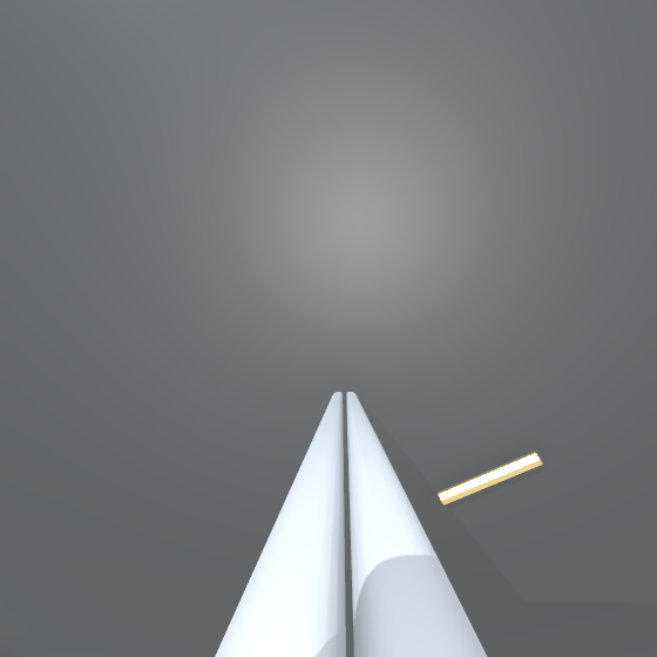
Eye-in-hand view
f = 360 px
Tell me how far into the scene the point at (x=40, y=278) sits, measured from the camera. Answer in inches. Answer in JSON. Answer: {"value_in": 3.8}
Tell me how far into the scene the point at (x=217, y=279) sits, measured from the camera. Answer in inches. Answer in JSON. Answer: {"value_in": 3.7}
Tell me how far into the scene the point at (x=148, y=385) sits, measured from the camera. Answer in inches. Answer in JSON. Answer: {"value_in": 4.2}
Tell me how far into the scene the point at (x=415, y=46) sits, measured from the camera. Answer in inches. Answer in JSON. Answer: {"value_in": 2.9}
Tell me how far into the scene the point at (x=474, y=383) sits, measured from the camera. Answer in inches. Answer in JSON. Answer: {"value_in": 4.1}
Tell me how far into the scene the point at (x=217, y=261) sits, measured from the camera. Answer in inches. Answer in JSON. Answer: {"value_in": 3.6}
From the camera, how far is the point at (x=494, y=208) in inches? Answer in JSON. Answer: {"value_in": 3.4}
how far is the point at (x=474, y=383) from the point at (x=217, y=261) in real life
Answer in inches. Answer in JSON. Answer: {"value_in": 3.1}
